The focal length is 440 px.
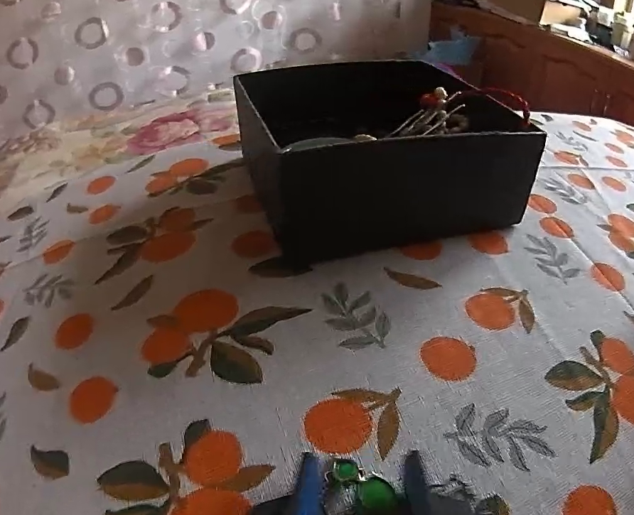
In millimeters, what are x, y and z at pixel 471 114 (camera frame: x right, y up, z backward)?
(85, 86, -234)

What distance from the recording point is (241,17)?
5.839 ft

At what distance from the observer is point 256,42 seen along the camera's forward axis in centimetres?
187.9

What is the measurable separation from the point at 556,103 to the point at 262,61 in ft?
4.250

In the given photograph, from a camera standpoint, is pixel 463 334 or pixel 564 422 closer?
pixel 564 422

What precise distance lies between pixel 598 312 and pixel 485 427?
90mm

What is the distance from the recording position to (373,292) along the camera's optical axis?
0.181 meters

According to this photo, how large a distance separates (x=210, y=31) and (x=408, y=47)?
0.974 m

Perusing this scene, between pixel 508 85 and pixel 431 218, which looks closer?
pixel 431 218

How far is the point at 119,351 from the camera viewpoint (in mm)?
162

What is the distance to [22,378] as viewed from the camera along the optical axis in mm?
154

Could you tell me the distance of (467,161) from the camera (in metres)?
0.181

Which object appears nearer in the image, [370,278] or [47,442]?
[47,442]

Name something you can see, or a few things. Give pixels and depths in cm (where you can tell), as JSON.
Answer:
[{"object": "silver chain", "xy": [363, 499]}, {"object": "black open box", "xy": [397, 193], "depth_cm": 18.3}, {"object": "patterned curtain", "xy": [149, 1]}]

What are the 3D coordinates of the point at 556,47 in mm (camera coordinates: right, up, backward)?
(852, 855, -1351)

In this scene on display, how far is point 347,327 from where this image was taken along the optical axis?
0.166 m

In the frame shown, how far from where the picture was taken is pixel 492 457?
4.77 inches

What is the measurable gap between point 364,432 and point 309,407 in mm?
21
